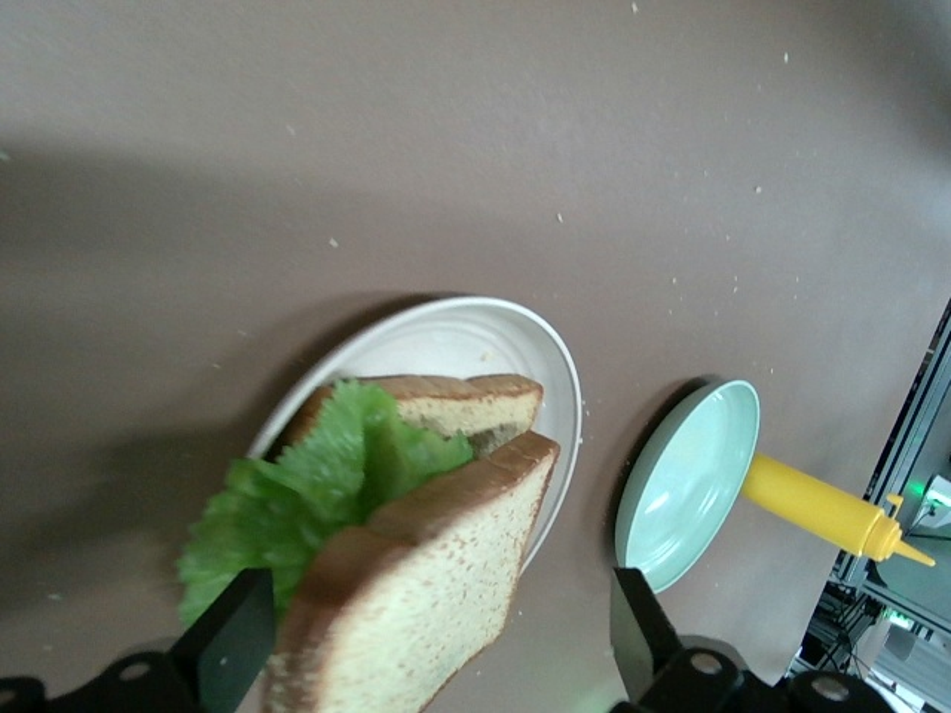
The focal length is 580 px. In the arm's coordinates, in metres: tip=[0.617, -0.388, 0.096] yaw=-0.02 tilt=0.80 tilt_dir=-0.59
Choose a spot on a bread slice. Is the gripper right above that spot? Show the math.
Bread slice: pixel (407, 593)
Going straight down, the gripper lands at: (434, 571)
Gap right in the picture: about -0.012 m
Gap up in the picture: about 0.004 m
Picture right, in the arm's axes = (cos(yaw), sin(yaw)) = (cos(-0.02), sin(-0.02)) = (1.000, -0.020)
Picture up, in the arm's axes = (-sin(yaw), cos(yaw)) = (0.020, 1.000)
Move = gap right * picture right + gap up * picture up = -0.012 * (1.000, -0.020) + 0.004 * (0.020, 1.000) = (-0.012, 0.004) m
Target = tip + move = (0.617, -0.388) + (-0.012, 0.004) = (0.605, -0.384) m
Length of the move = sqrt((-0.012)^2 + 0.004^2) = 0.013 m
Lined up (within 0.02 m)? 0.013 < 0.02, so yes
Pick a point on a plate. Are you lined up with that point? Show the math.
Plate: pixel (464, 337)
Going straight down, the gripper lands at: (434, 571)
Gap right in the picture: about 0.091 m
Gap up in the picture: about 0.013 m
Picture right, in the arm's axes = (cos(yaw), sin(yaw)) = (cos(-0.02), sin(-0.02)) = (1.000, -0.020)
Picture up, in the arm's axes = (-sin(yaw), cos(yaw)) = (0.020, 1.000)
Move = gap right * picture right + gap up * picture up = 0.091 * (1.000, -0.020) + 0.013 * (0.020, 1.000) = (0.091, 0.011) m
Target = tip + move = (0.617, -0.388) + (0.091, 0.011) = (0.708, -0.377) m
Length of the move = sqrt(0.091^2 + 0.011^2) = 0.092 m
Lined up (within 0.02 m)? 0.092 >= 0.02, so no
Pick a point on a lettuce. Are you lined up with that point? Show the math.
Lettuce: pixel (275, 513)
Going straight down, the gripper lands at: (434, 571)
Gap right in the picture: about -0.022 m
Gap up in the picture: about -0.005 m (as if seen from straight overhead; perspective puts the point's pixel above the landing spot)
Picture right, in the arm's axes = (cos(yaw), sin(yaw)) = (cos(-0.02), sin(-0.02)) = (1.000, -0.020)
Picture up, in the arm's axes = (-sin(yaw), cos(yaw)) = (0.020, 1.000)
Move = gap right * picture right + gap up * picture up = -0.022 * (1.000, -0.020) + (-0.005) * (0.020, 1.000) = (-0.022, -0.005) m
Target = tip + move = (0.617, -0.388) + (-0.022, -0.005) = (0.595, -0.393) m
Length of the move = sqrt((-0.022)^2 + (-0.005)^2) = 0.023 m
Lined up (within 0.02 m)? 0.023 >= 0.02, so no
